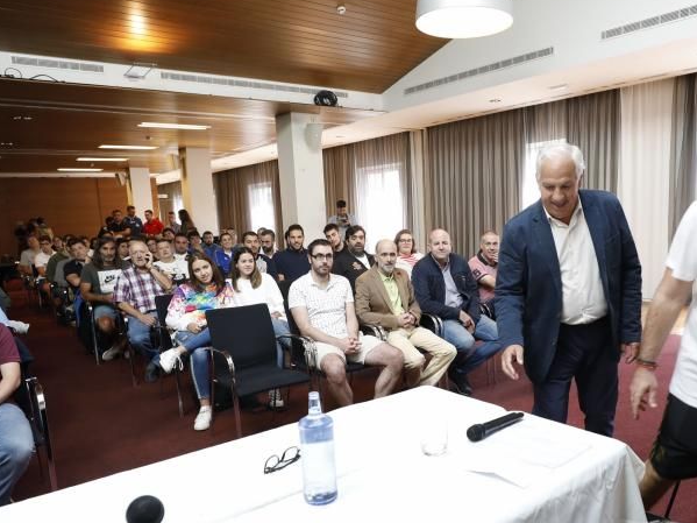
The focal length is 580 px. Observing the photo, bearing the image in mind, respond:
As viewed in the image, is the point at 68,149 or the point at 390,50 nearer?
the point at 390,50

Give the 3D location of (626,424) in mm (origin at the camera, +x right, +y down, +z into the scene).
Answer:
(1696, 996, 3422)

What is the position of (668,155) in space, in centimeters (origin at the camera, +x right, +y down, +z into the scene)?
(384, -125, 702)

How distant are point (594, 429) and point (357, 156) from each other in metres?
10.0

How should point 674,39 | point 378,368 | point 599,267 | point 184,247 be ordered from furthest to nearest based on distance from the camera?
1. point 184,247
2. point 674,39
3. point 378,368
4. point 599,267

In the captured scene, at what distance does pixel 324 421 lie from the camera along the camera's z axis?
4.61 feet

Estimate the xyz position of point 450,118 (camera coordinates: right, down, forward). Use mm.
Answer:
(1627, -2238, 9408)

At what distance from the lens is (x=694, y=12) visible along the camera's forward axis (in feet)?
17.5

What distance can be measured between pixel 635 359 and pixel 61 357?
5.97m

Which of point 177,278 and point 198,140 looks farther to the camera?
point 198,140

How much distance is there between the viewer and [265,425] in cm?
379

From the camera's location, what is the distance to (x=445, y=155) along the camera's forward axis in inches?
396

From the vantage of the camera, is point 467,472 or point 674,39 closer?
point 467,472

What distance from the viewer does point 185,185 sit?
11.8 metres

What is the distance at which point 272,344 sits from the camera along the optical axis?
3.89 meters

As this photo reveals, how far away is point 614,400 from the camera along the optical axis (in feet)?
7.69

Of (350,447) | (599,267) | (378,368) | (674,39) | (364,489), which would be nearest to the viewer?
(364,489)

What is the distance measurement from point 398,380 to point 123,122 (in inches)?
264

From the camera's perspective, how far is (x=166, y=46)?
6.40 m

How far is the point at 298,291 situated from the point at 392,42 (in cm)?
441

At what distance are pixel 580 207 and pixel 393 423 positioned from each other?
113cm

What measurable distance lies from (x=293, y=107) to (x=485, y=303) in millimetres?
4513

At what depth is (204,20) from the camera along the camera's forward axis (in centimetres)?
597
